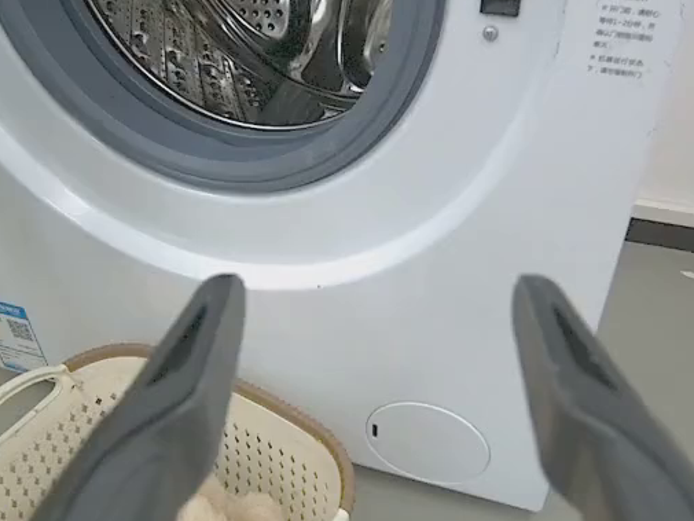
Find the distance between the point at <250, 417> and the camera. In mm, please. 579 mm.
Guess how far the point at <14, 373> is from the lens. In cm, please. 79.8 cm.
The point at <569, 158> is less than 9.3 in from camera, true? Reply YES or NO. NO.
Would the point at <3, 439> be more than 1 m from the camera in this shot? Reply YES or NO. NO.
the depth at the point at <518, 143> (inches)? 15.9 in.
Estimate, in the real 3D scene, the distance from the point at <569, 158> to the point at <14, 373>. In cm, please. 68.7 cm.
